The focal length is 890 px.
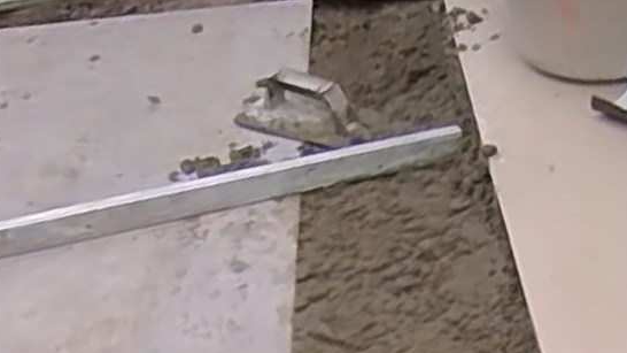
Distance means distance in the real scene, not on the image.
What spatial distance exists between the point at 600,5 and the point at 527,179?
0.649 feet

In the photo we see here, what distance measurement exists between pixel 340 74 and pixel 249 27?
0.190 metres

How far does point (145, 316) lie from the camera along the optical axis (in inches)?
32.65

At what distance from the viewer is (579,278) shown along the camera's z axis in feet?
2.210

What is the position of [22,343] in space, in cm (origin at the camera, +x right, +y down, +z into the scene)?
(-26.3, 15.1, 82.7)

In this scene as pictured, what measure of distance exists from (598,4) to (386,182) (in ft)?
0.963

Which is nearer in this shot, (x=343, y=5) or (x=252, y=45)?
(x=252, y=45)

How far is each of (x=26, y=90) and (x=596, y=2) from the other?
766mm

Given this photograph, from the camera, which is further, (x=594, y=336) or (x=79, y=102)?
(x=79, y=102)

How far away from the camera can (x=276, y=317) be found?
82.2 cm

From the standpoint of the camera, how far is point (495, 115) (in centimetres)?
89.2

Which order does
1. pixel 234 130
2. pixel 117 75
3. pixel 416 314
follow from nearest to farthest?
pixel 416 314 < pixel 234 130 < pixel 117 75

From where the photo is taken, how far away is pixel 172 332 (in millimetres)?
805

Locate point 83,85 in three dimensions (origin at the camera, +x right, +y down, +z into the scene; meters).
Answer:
(-0.315, -0.125, 1.234)

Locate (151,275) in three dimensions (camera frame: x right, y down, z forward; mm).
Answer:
(-156, 95, 871)

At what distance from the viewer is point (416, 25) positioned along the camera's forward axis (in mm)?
1306

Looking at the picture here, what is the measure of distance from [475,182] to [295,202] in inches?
7.74

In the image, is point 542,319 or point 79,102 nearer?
point 542,319

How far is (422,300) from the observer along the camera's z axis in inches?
32.34

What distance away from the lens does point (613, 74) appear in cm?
89.8

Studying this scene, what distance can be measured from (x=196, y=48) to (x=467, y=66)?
0.500 meters

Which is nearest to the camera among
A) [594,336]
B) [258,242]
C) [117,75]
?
[594,336]

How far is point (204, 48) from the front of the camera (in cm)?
135.2
